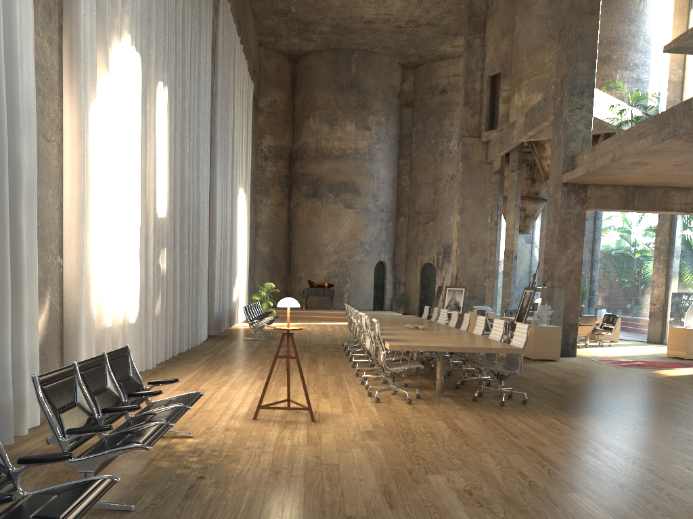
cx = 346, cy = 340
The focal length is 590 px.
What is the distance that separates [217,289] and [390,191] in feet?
46.9

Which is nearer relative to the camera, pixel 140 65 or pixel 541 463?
pixel 541 463

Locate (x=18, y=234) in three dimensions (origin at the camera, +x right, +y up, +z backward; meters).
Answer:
(-2.67, 0.86, -4.84)

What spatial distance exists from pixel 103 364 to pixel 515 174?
1710cm

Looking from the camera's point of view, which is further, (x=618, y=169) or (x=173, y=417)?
(x=618, y=169)

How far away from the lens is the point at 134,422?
4.47 meters

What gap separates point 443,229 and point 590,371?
54.4ft

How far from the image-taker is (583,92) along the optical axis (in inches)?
509

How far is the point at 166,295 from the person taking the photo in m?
9.81

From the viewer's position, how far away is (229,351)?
12.3 meters

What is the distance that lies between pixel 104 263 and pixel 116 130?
167cm

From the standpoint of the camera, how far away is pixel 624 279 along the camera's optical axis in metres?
35.3

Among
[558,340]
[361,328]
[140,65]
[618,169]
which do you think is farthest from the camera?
[558,340]

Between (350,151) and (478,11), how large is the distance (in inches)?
317

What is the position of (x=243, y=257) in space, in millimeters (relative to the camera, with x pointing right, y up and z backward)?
(-3532, 2852, -20487)

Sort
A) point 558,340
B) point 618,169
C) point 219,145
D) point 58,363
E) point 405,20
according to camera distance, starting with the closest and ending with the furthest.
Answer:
point 58,363 < point 618,169 < point 558,340 < point 219,145 < point 405,20

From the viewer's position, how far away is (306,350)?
509 inches

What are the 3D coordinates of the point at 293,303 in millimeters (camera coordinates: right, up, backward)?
(-555, 384, -6213)

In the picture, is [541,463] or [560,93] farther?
[560,93]

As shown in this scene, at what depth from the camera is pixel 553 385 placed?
921 centimetres

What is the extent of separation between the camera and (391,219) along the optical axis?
27.4 meters

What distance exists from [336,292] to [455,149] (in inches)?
324

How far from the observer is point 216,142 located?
1452 cm
